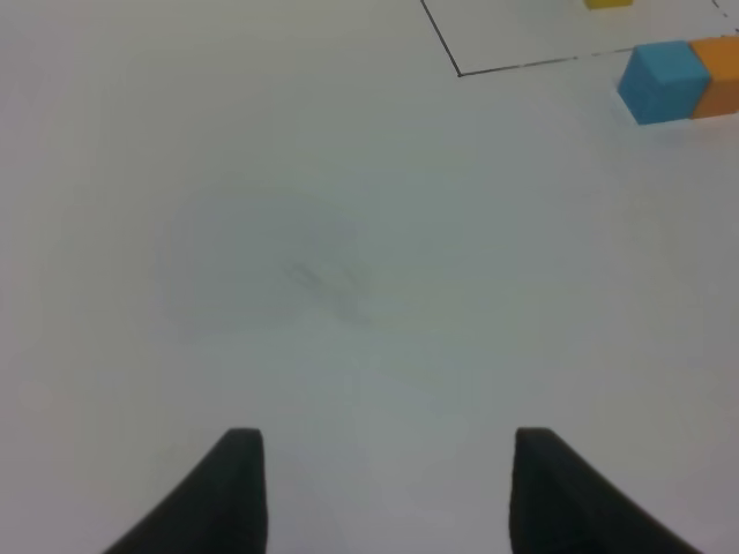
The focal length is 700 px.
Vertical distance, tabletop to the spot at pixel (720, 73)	3.5 cm
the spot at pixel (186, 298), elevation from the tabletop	0.0 cm
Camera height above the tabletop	35.5 cm
